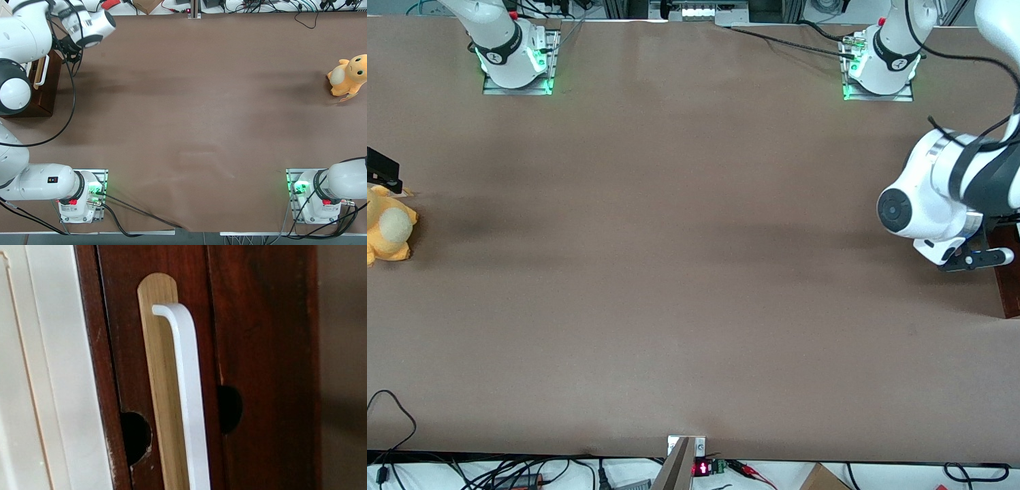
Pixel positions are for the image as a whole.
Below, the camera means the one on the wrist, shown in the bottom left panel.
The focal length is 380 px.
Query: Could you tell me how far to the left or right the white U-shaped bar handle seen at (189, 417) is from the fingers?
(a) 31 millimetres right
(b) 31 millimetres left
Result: (a)
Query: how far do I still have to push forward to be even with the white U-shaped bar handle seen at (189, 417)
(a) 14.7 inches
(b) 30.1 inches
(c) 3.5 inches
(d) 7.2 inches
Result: (c)
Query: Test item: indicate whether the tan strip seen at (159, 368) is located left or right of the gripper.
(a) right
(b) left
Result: (a)
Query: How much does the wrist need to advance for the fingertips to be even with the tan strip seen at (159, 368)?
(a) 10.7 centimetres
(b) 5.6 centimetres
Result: (a)
